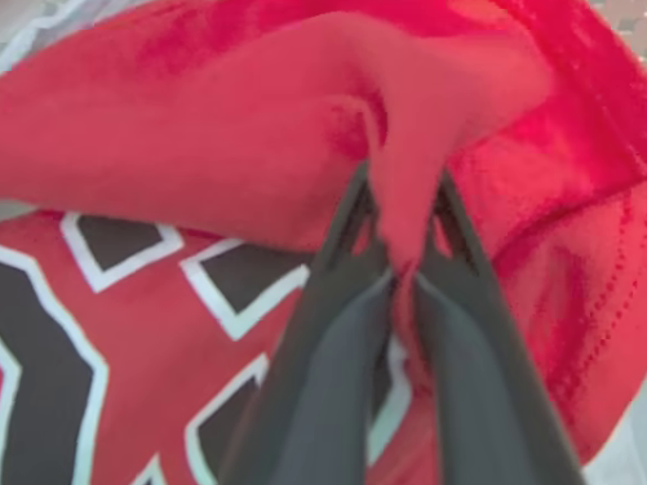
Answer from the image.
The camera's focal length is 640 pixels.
Q1. Given 0.26 m, is the plain red garment at (177, 111) nearer the camera than that? Yes or no?
A1. Yes.

Q2. Given 0.3 m, is the spot at pixel (7, 105) nearer the camera than that? Yes or no?
A2. Yes.

Q3. Given 0.05 m, is the spot at pixel (141, 52) nearer the camera than that? Yes or no?
A3. No.

Q4. Given 0.05 m, is the spot at pixel (474, 328) nearer the camera than that? Yes or no?
A4. No.

Q5. Given 0.29 m, is the spot at pixel (10, 114) nearer the camera than that? Yes or no?
A5. Yes.

Q6. Given 0.3 m, is the spot at pixel (23, 47) nearer the camera than that? Yes or no?
A6. Yes.

